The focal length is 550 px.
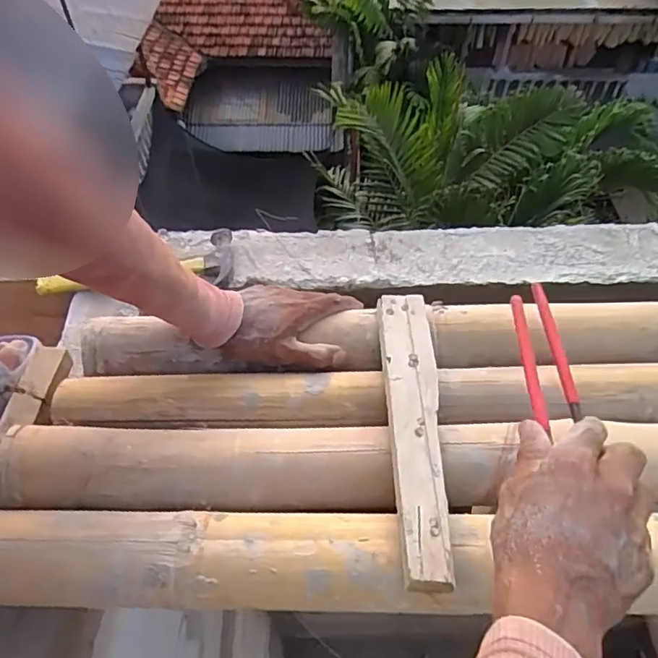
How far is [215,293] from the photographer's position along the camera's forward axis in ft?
1.73

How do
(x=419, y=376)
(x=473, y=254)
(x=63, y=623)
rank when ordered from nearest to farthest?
(x=419, y=376)
(x=63, y=623)
(x=473, y=254)

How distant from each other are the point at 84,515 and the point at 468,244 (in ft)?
2.03

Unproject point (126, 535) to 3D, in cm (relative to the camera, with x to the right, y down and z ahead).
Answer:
(-15.7, 16.0, 42.4)

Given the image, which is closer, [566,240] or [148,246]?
[148,246]

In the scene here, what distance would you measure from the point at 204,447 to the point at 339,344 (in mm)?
167

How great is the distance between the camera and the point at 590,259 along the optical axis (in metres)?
0.80

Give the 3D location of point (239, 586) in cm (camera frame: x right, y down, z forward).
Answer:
(-6.7, 19.3, 41.1)

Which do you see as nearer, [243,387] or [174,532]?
[174,532]

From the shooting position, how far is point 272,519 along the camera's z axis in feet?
1.44

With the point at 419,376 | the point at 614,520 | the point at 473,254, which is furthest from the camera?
the point at 473,254

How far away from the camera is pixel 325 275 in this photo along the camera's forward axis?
31.46 inches

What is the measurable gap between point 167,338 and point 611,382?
433mm

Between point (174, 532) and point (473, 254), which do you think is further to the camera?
point (473, 254)

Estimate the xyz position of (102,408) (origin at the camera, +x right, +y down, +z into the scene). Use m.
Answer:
(-0.212, 0.075, 0.512)

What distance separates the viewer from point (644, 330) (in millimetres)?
544

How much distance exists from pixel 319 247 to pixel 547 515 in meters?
0.59

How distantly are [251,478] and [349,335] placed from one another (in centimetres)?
17.1

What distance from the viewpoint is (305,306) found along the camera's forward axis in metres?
0.55

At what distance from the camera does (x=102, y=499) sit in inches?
18.10

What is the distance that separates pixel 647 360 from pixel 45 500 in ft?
1.87

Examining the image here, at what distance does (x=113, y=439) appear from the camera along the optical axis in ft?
1.56

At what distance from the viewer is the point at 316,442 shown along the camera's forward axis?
477 mm
